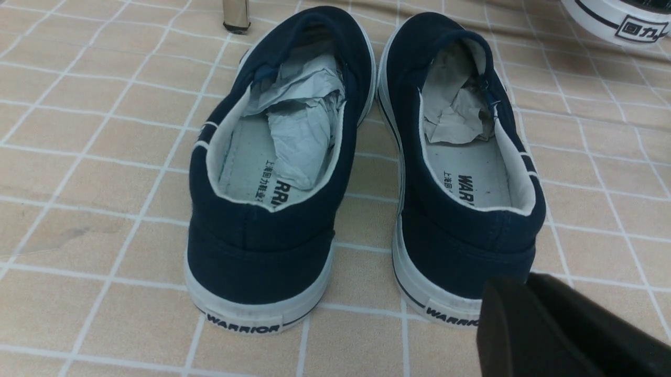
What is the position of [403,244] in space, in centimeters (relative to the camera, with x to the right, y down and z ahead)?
(3.3, 2.5, 23.5)

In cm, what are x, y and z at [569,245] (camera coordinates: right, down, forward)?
(13.8, 3.1, 28.4)

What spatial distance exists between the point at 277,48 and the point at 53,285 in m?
0.163

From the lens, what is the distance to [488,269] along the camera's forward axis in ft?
0.651

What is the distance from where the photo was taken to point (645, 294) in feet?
0.871

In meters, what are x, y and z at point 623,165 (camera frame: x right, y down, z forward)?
(0.208, -0.021, 0.347)

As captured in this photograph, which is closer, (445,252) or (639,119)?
(445,252)

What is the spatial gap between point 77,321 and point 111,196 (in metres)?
0.077

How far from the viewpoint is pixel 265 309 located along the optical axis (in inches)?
7.74

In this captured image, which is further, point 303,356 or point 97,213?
point 97,213

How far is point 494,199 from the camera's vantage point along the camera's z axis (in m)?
0.266

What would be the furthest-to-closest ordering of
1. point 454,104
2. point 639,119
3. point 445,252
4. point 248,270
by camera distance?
point 639,119, point 454,104, point 445,252, point 248,270

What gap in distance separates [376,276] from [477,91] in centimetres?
13.2

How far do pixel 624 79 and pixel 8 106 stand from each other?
1.638ft

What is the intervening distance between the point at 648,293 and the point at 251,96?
9.64 inches

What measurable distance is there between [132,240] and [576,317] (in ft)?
0.702

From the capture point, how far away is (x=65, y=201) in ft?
0.842

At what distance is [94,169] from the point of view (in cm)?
27.5

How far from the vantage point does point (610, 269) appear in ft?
0.902

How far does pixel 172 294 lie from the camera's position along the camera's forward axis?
227mm

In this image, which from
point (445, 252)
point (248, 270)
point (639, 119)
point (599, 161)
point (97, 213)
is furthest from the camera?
point (639, 119)

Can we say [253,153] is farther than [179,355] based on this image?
Yes

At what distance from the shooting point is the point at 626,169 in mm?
344
